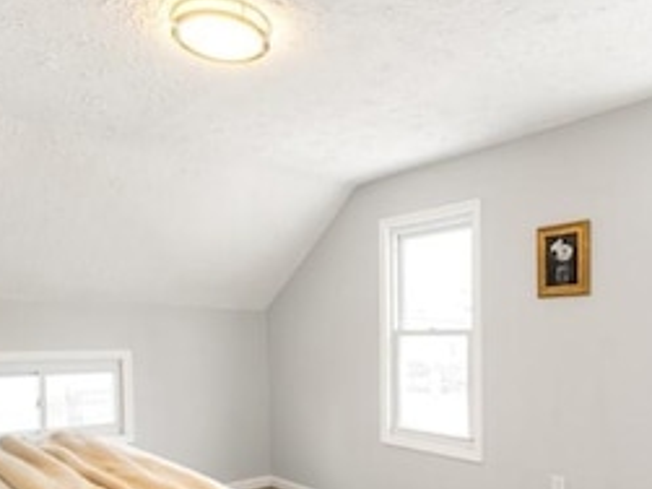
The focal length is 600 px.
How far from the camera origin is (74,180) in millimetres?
3374

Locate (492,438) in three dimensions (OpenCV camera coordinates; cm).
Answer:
(93, 108, 309)

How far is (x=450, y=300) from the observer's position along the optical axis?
141 inches

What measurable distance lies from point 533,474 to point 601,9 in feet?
6.98

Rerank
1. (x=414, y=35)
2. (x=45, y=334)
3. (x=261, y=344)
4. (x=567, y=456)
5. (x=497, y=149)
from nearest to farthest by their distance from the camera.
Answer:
(x=414, y=35) < (x=567, y=456) < (x=497, y=149) < (x=45, y=334) < (x=261, y=344)

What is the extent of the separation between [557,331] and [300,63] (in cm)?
172

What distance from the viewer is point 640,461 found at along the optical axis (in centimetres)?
244

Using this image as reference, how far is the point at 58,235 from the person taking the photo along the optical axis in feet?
11.9

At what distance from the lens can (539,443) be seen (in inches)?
112

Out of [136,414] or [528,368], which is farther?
[136,414]

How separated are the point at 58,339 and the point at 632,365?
347 cm

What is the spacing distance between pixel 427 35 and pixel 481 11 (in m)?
0.22

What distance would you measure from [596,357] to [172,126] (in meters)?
2.32

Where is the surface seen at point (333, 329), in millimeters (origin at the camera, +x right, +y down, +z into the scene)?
(83, 647, 4263)

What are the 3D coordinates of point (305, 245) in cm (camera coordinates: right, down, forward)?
(-12, 6, 448)

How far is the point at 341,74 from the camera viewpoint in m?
2.52

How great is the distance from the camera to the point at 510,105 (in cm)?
279

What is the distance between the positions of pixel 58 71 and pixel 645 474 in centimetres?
295

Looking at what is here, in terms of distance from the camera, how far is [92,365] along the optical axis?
13.7ft

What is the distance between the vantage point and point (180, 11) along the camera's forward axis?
2.03 meters

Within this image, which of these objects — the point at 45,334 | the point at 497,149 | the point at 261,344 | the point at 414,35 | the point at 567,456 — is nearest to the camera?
the point at 414,35

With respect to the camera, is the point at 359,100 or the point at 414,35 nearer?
the point at 414,35
